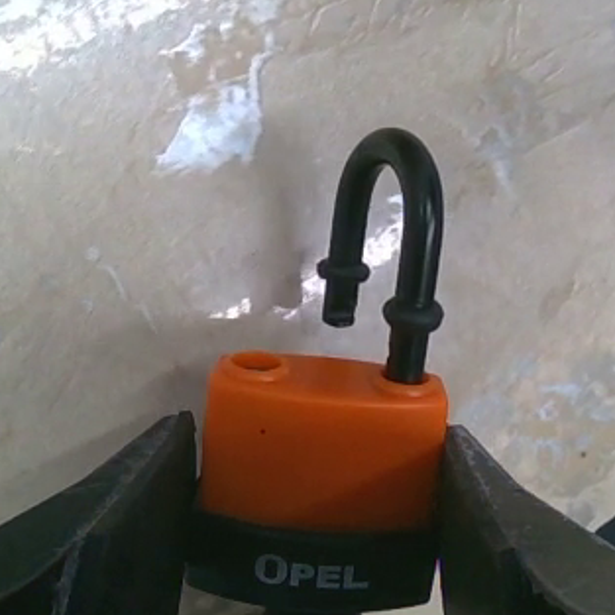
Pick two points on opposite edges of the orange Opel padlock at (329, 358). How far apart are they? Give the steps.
Actual span ≈ 8.0 cm
Edges: (308, 609), (346, 164)
Span in pixels = √((346 - 308)² + (609 - 164)²) = 447 px
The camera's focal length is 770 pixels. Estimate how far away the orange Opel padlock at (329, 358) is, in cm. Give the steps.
Depth = focal length · actual span / span in pixels = 770 · 8.0 / 447 = 13.8 cm
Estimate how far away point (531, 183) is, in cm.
19.0
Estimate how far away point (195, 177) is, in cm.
15.6
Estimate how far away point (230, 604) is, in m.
0.169
